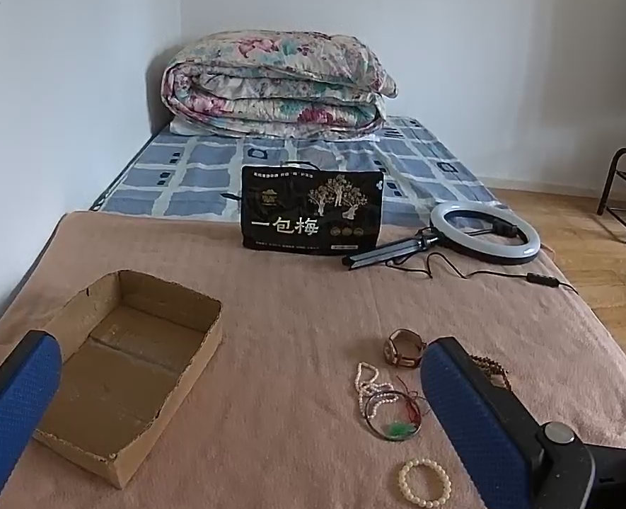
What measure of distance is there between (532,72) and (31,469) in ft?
7.409

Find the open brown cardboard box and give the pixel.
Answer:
[133,379]

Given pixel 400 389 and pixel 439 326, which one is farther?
pixel 439 326

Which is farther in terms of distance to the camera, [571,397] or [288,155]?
[288,155]

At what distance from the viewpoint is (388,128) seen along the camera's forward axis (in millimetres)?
1644

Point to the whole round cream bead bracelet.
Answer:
(424, 483)

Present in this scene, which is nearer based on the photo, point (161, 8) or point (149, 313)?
point (149, 313)

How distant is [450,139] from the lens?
6.366ft

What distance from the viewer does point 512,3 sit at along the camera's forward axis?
161.5cm

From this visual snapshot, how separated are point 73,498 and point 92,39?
0.863 m

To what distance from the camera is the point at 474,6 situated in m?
1.622

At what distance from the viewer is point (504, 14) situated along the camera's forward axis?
164.3 cm

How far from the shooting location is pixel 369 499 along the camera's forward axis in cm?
38.6

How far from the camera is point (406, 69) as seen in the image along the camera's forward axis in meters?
1.755

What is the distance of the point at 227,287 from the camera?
0.656 m

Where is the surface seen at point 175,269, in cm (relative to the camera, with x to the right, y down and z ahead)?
(-22.0, 2.6, 67.7)

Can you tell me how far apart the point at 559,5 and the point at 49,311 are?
7.563ft

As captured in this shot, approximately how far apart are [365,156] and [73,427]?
110.3 cm

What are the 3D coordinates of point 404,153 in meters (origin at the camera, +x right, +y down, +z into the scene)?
(0.310, -0.325, 1.396)
